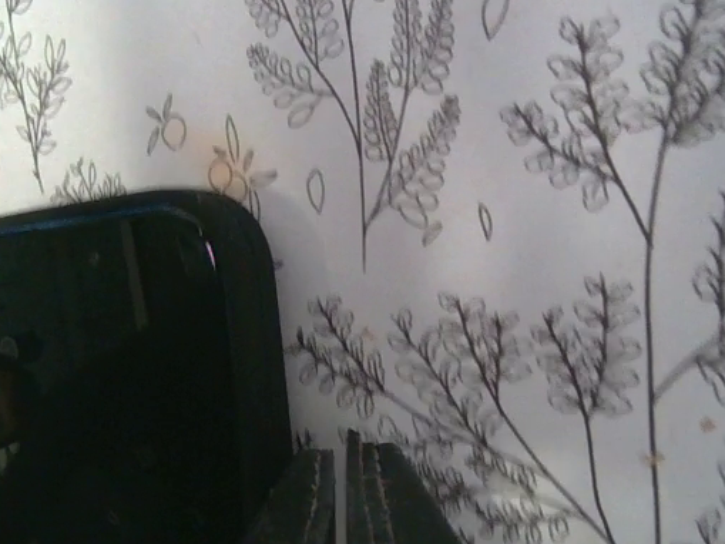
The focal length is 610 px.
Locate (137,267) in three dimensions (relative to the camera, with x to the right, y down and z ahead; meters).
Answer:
(-0.036, -0.001, 0.098)

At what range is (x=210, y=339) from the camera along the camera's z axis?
94 millimetres

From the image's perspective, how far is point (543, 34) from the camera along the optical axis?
0.271ft

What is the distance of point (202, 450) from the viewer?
9.6cm

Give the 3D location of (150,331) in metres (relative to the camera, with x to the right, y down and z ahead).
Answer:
(-0.034, 0.010, 0.098)

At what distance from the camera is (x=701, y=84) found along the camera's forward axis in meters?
0.076

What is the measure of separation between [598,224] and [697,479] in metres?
0.035

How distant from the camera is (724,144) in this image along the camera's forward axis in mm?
76

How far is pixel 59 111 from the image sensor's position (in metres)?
0.119

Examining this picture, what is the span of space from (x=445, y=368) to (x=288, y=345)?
27mm

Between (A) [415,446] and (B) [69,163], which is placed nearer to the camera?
(A) [415,446]

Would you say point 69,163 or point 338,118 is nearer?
point 338,118

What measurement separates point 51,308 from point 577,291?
0.088m

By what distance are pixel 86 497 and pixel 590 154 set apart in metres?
0.101

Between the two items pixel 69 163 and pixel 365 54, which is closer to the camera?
pixel 365 54

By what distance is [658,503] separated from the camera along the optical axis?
0.270ft

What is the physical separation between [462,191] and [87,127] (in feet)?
0.247

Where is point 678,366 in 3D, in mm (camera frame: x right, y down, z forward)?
(41, 12, 80)

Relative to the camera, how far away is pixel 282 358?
10.2 cm

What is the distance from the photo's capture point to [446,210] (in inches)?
3.54

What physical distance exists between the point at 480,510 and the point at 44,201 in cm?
10.2
